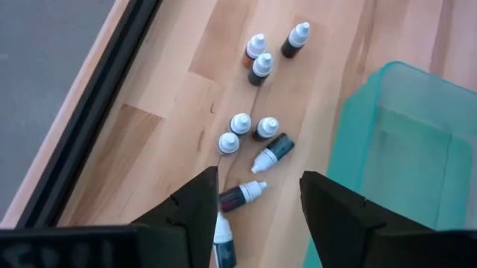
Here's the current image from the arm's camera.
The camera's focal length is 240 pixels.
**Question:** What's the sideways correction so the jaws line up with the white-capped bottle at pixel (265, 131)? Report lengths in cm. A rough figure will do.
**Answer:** Close to 1 cm right.

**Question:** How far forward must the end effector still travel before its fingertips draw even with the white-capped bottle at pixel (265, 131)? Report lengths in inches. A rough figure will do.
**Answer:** 4 in more.

